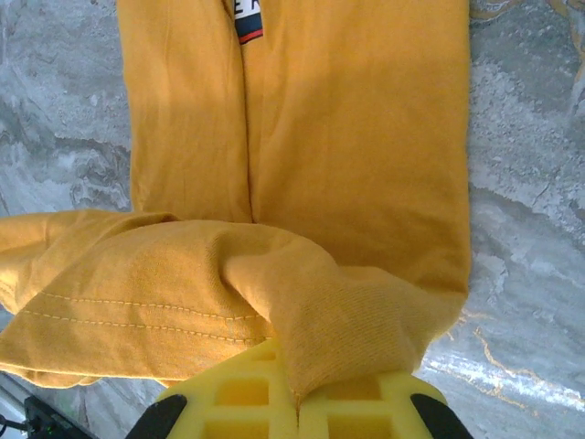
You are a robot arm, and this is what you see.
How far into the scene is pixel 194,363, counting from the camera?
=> About 13.0 cm.
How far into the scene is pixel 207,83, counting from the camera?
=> About 23.1 cm.
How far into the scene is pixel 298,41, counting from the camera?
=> About 19.2 cm.
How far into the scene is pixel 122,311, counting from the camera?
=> About 13.5 cm.
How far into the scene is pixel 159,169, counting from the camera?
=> About 27.1 cm.
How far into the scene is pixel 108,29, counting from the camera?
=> About 29.9 cm.
